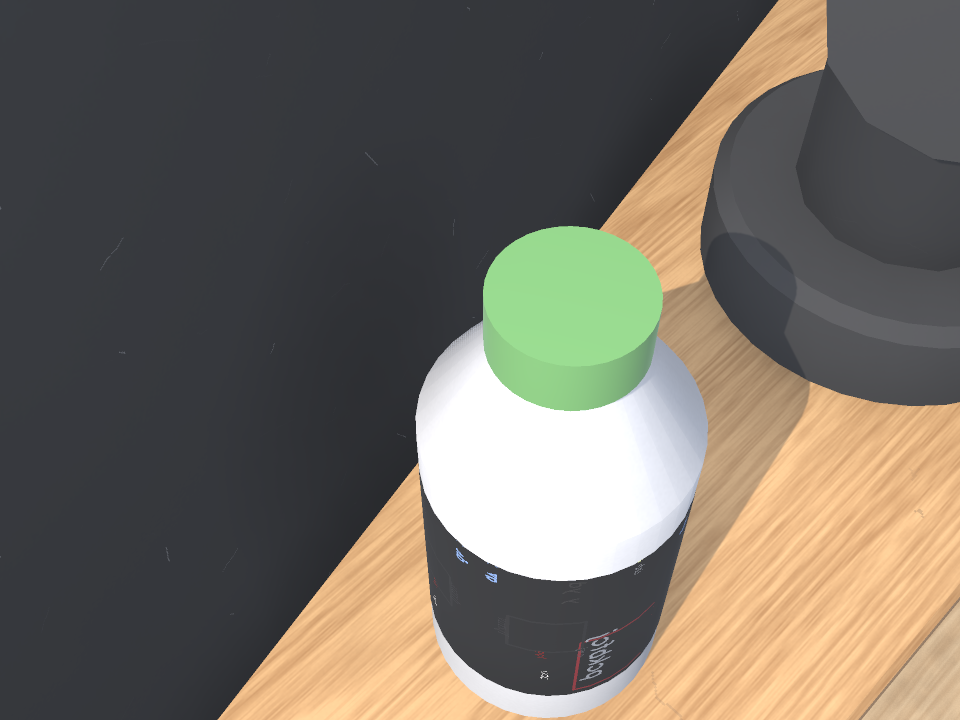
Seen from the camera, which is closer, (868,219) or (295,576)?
(295,576)

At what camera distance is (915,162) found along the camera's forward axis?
29.5 cm

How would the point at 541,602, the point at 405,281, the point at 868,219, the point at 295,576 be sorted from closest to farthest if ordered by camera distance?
the point at 541,602
the point at 405,281
the point at 295,576
the point at 868,219

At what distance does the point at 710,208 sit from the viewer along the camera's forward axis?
351 mm

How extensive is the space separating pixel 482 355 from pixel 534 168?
0.103m

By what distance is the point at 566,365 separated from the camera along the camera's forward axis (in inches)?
7.58

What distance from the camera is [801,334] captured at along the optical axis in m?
0.327

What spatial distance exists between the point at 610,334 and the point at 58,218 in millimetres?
86

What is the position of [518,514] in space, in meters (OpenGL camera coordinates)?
(0.007, -0.028, -0.215)

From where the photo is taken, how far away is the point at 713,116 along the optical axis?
40.7 cm

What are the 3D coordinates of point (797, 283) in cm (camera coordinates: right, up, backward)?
(8.4, 2.0, -32.1)

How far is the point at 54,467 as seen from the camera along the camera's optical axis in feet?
0.608

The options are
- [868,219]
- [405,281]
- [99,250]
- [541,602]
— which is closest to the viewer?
[99,250]

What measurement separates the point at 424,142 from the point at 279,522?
9.0 cm

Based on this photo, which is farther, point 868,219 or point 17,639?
point 868,219

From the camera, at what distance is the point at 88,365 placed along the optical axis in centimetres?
18.1

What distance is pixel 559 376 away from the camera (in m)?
0.195

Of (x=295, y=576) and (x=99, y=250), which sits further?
(x=295, y=576)

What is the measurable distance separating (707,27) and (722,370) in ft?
0.371

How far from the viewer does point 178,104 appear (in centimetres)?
17.2

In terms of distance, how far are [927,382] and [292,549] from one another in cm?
17.4

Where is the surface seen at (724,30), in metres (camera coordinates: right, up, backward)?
(0.081, 0.109, -0.399)
